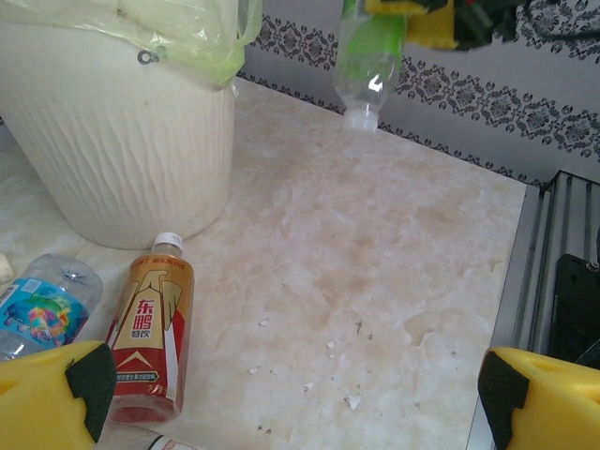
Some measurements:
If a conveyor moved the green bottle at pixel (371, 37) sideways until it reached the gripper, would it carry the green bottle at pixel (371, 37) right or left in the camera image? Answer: left
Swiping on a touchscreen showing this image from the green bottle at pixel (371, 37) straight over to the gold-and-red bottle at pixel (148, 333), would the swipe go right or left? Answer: left
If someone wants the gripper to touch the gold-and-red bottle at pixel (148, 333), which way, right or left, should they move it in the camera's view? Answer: left
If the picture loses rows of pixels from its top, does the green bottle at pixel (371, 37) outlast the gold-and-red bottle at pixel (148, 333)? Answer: no
